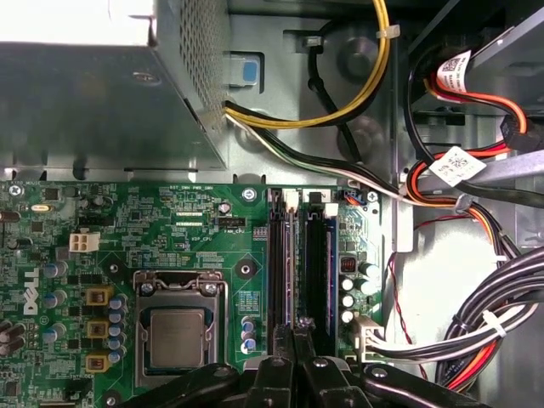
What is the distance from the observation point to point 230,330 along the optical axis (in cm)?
19.4

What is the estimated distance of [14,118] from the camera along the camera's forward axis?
0.10 metres

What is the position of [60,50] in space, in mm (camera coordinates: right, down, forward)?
(-36, -27, 57)

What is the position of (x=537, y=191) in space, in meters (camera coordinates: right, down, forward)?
(0.114, -0.007, 0.142)

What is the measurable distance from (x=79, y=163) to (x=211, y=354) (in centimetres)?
12.8

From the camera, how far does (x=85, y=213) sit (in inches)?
7.58

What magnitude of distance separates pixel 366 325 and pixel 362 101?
114 mm

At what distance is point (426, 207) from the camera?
0.22m

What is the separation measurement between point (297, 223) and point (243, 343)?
76 mm

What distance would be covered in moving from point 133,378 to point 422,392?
165 mm

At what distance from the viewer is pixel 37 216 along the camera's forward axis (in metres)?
0.19

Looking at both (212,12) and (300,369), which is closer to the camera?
(300,369)

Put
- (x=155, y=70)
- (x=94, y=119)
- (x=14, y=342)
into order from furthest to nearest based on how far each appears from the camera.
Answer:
(x=14, y=342) > (x=94, y=119) > (x=155, y=70)

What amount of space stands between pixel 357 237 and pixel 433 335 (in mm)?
85

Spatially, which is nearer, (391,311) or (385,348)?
(385,348)

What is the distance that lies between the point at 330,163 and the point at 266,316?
9.6 cm

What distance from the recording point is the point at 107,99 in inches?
3.18

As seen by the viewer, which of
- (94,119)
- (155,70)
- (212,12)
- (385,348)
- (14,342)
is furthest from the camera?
(14,342)

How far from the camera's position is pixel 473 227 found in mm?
220

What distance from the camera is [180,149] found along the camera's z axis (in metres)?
0.14

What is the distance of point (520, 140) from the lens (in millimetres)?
128

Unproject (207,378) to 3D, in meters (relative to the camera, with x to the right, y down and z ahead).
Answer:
(-0.017, 0.047, 0.093)

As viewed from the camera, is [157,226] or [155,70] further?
[157,226]
